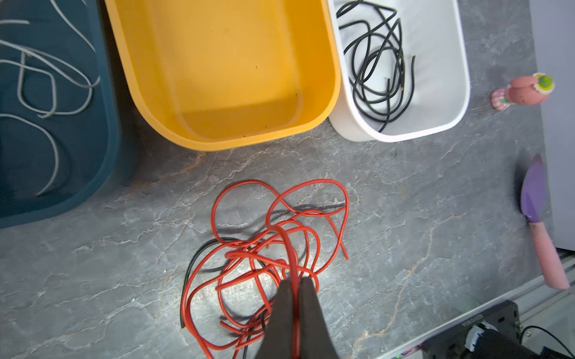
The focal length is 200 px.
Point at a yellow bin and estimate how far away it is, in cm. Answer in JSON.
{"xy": [232, 66], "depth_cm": 21.6}
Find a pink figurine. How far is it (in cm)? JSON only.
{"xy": [528, 91], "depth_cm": 29.6}
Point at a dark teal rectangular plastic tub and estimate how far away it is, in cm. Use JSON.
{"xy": [94, 137], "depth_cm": 18.1}
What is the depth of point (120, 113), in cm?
13.8
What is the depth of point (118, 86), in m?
0.144
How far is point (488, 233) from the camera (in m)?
0.331
